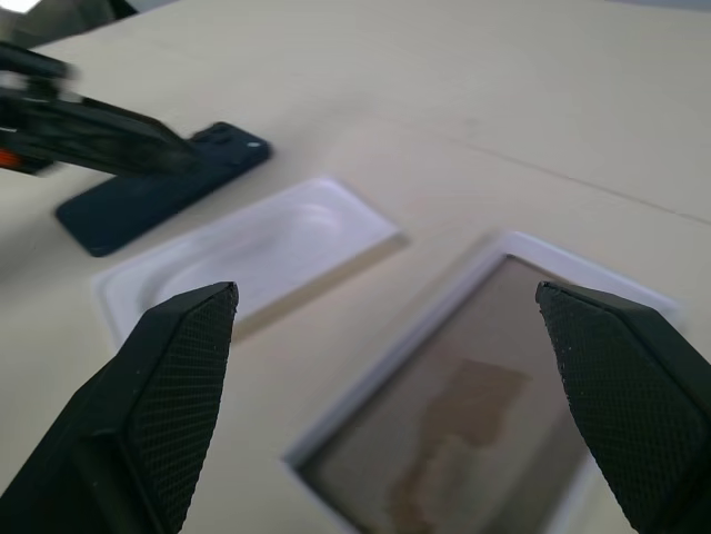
Query: Need depth of the spot at (x=686, y=234) from the camera. Answer in cm. No need to be exact. Number only.
Result: 24
Query: How far is the spot at (x=667, y=451) from the spot at (x=456, y=348)? Answer in cm. No need to be exact. Number only.
Result: 14
Query: camera to the spot at (x=456, y=348) distance pls
Answer in cm. No need to be exact. Number only.
Result: 20
Query: What's the camera's distance to the spot at (x=222, y=227)? Answer in cm. No need to be exact. Number only.
Result: 29
Query: What's the distance to the spot at (x=157, y=497) from the camera position? Answer in cm. No need to be exact. Number only.
Result: 6
Query: What's the camera's distance to the spot at (x=184, y=486)? Answer in cm. No need to be exact. Number only.
Result: 7
Query: The spot at (x=667, y=451) is how far from the camera? Answer in cm. No need to be exact. Number only.
Result: 6
Query: What's the range from the camera to the spot at (x=603, y=415)? Answer in cm. No need to be exact. Number only.
Result: 7
